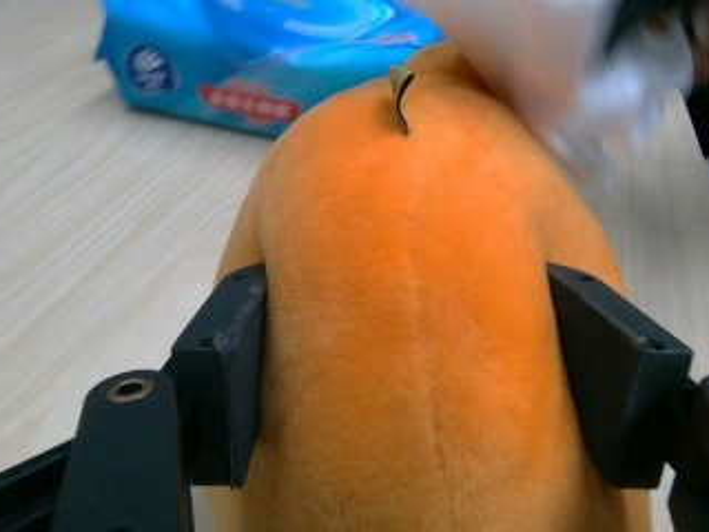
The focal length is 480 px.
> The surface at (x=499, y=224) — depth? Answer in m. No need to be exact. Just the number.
0.08
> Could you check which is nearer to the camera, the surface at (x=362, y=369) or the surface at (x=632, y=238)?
surface at (x=362, y=369)
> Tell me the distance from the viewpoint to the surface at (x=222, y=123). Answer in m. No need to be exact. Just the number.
0.29
